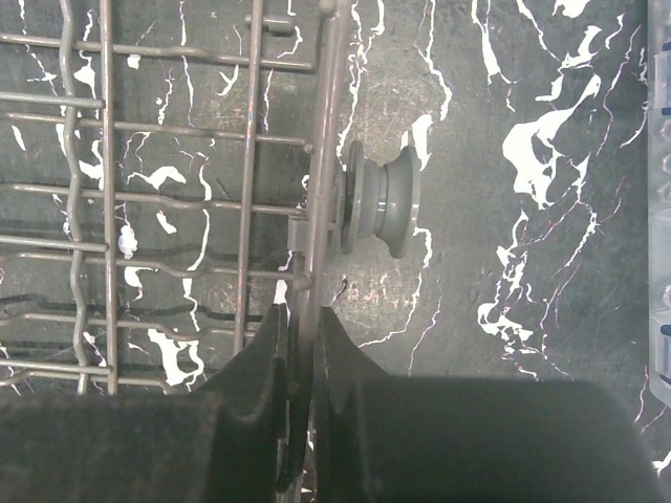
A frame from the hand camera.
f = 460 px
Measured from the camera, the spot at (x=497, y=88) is 19.6 cm away.
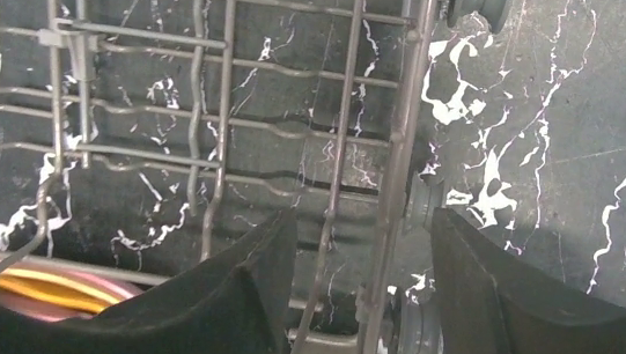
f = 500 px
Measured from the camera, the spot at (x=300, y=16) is 23.1 cm away.
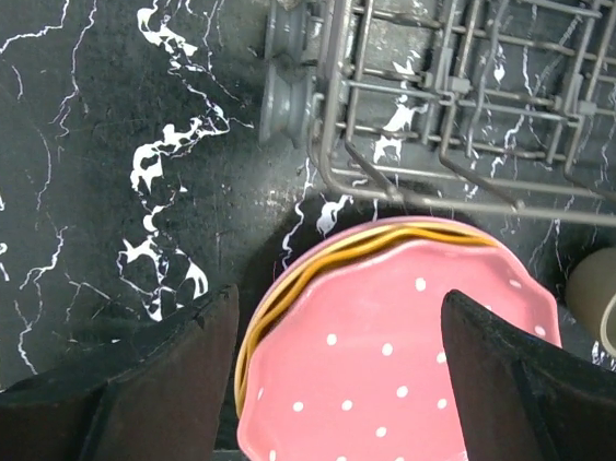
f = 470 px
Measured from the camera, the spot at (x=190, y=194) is 27.5 cm away.
